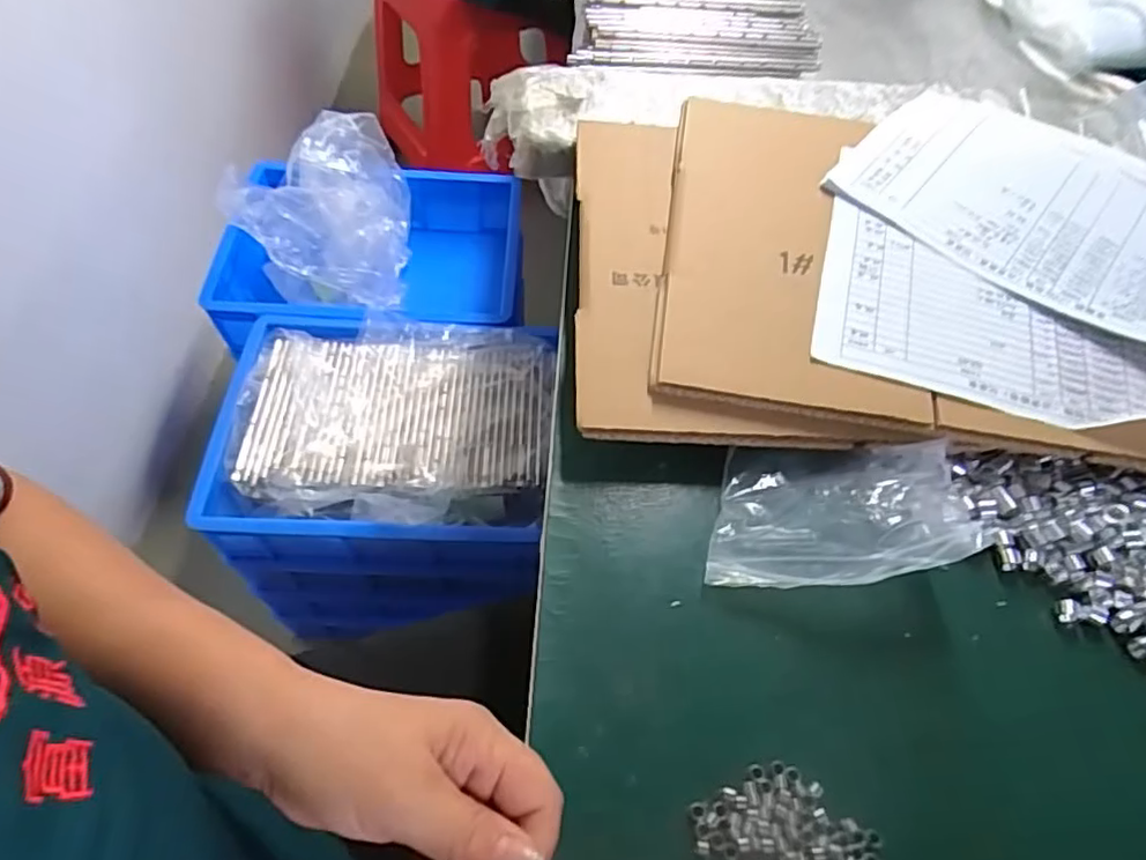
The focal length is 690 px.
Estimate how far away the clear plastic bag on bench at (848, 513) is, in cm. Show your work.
Edges: (708, 548), (991, 533)
Physical size ≈ 15.7 cm
Apparent size = sqrt((991 - 708)^2 + (548 - 533)^2) = 283 px
Depth = focal length * physical size / apparent size = 690 * 15.7 / 283 = 38.3 cm
